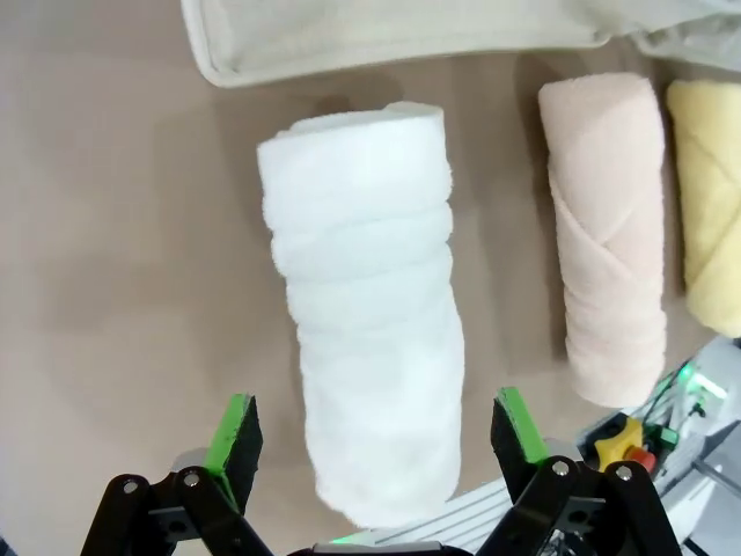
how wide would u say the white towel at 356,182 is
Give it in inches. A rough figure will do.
3 inches
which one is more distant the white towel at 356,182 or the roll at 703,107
the roll
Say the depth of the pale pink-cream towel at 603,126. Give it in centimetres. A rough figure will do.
19 centimetres
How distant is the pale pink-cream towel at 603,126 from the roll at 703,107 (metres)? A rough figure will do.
0.14 metres
